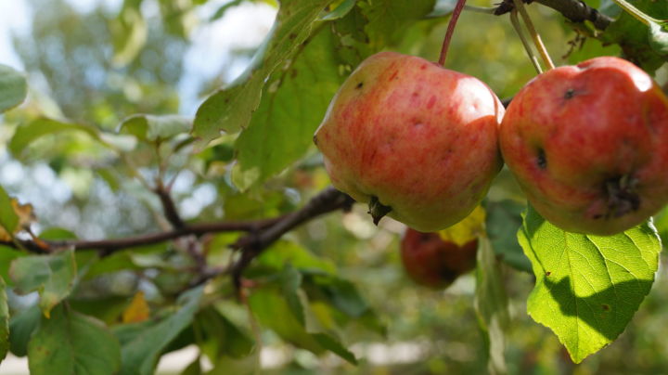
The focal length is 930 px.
How far does the camera sit from the yellow leaf seen at (466, 228)?
405 mm
Estimate the red apple seen at (412, 139)'s real width, not how big it looks in the image.
55 mm
Judging from the image, how far is the yellow leaf seen at (466, 228) from the sunlit green leaf seen at (289, 112)?
94 mm
Which one is closer to the lens, the sunlit green leaf seen at (289, 112) or the red apple seen at (412, 139), in this image?
the red apple
